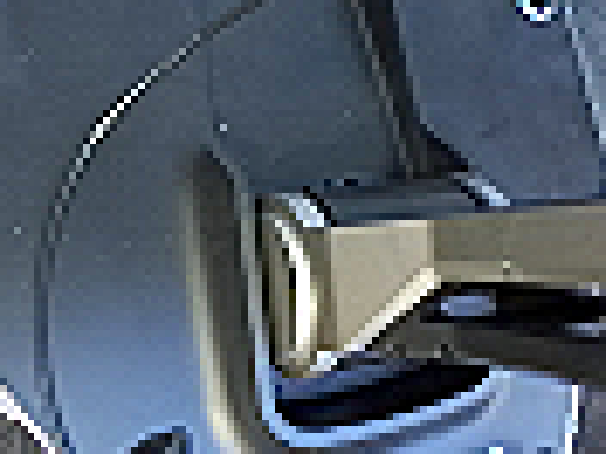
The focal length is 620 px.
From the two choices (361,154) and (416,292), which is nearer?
(416,292)

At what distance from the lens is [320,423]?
45.7 centimetres

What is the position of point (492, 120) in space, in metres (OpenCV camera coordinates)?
(0.178, -0.102, 0.595)

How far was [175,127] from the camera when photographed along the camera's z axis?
0.449 metres

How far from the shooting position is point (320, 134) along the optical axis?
21.09 inches

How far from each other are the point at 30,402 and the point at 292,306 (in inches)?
6.80

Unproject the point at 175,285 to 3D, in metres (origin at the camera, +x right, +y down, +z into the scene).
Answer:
(-0.089, 0.041, 0.427)

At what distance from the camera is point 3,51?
1.319 ft

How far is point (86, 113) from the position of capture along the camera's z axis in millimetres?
421

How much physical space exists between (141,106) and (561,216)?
304mm

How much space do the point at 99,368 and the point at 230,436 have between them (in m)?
0.100

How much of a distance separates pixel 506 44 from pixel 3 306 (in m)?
0.516

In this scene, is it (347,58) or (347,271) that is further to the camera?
(347,58)

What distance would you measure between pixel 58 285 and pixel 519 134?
1.457 feet

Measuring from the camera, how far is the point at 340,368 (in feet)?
1.679

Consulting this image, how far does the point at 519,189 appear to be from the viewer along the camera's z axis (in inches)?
23.37

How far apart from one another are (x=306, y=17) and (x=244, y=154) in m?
0.161

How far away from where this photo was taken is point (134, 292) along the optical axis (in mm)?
414

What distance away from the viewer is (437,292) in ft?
1.080

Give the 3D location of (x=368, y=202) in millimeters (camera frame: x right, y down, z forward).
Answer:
(43, -16, 417)

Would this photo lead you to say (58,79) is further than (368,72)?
No
